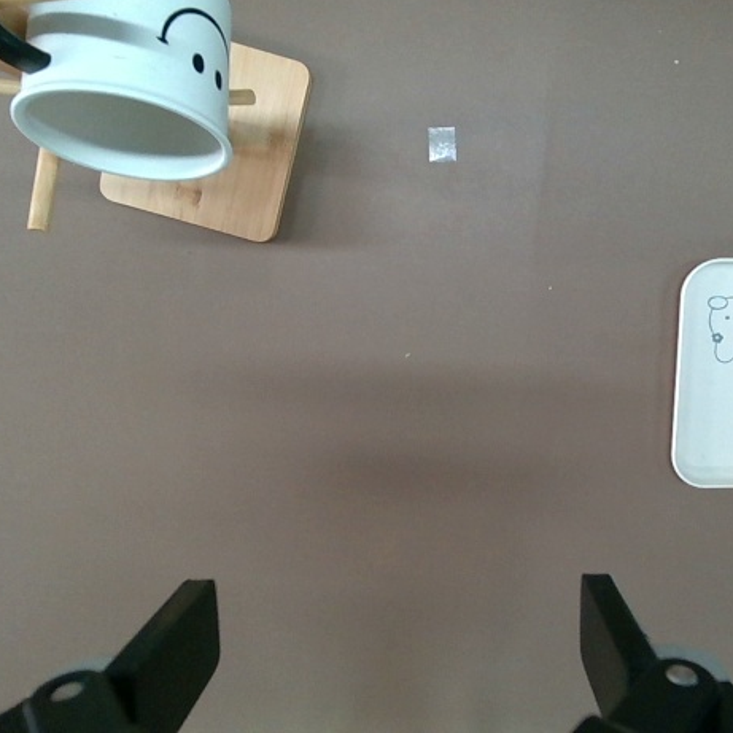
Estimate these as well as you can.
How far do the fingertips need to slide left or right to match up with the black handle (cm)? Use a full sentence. The left/right displacement of the black handle relative to the tool tip is 16.4cm left.
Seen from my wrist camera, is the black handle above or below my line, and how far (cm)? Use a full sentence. In the wrist camera image, the vertical offset of the black handle from the gripper's pointing line is 18.0cm up.
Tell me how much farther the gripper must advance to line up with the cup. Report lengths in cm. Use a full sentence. To be level with the cup, the gripper must still advance 11.0cm.
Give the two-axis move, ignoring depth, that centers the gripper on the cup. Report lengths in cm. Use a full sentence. To aim the arm at the cup, jog it 12.5cm left and 16.9cm up.
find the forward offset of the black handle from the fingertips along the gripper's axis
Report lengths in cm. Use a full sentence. The remaining forward travel before the fingers are even with the black handle is 9.9cm.
